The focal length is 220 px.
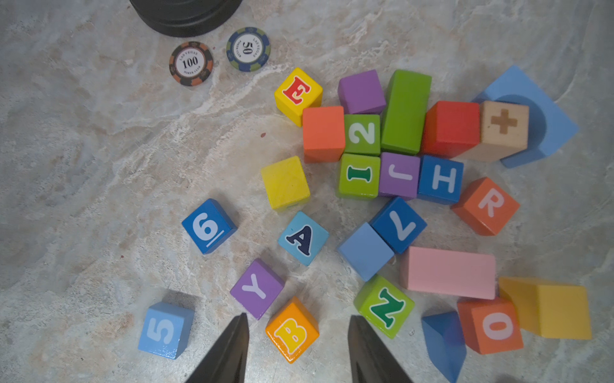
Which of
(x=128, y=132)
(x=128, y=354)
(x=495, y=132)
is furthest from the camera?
(x=128, y=132)

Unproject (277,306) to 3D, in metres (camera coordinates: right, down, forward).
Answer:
(-0.016, 0.078, 0.175)

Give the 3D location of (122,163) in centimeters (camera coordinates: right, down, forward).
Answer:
(-16.0, -3.5, 19.8)

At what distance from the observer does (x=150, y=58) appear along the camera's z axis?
0.209 meters

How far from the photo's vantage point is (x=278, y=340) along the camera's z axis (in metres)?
0.154

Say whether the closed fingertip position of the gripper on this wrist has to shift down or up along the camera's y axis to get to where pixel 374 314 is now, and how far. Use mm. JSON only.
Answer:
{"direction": "down", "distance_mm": 23}

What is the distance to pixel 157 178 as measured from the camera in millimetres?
194

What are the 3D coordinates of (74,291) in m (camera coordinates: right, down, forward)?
(-0.194, 0.071, 0.186)

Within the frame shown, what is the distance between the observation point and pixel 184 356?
17.5 cm

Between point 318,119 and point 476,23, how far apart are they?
17.8cm

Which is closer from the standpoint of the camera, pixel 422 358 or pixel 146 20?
pixel 422 358

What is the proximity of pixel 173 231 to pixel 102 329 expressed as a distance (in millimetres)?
95

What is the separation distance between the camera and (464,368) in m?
0.163

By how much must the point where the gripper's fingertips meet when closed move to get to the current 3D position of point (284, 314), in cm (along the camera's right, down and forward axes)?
(-1.0, 2.4, 6.1)

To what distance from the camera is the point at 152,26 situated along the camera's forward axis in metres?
0.206

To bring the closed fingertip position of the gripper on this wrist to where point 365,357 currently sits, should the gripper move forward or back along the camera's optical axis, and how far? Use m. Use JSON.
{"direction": "back", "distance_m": 0.020}

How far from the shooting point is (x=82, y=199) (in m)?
0.196

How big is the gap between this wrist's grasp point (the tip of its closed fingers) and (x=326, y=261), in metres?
0.085

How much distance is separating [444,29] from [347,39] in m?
0.088

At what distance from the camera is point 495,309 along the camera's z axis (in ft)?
0.500

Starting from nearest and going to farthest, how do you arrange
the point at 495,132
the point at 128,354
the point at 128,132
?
the point at 495,132
the point at 128,354
the point at 128,132

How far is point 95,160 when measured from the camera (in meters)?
0.200

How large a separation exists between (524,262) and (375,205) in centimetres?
12.2

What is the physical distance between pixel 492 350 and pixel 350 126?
0.597ft

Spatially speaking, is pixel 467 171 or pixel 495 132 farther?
pixel 467 171

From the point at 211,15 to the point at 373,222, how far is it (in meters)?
0.225

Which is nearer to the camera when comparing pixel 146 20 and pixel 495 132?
pixel 495 132
